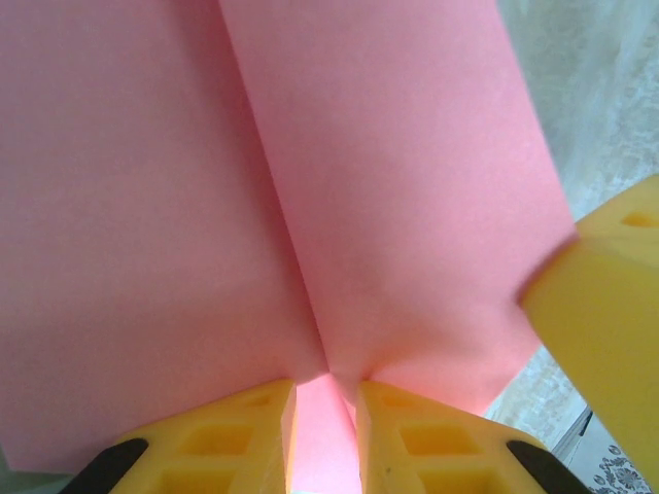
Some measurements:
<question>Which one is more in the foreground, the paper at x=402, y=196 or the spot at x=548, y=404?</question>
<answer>The paper at x=402, y=196.</answer>
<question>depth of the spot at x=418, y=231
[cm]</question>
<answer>7.2 centimetres.</answer>
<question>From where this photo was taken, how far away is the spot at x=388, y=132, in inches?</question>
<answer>2.5 inches.</answer>
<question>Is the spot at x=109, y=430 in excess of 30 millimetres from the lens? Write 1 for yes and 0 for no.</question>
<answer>1</answer>
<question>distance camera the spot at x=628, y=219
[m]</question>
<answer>0.064 metres.</answer>
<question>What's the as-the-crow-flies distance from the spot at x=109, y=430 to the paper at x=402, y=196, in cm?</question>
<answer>6.1 centimetres.</answer>
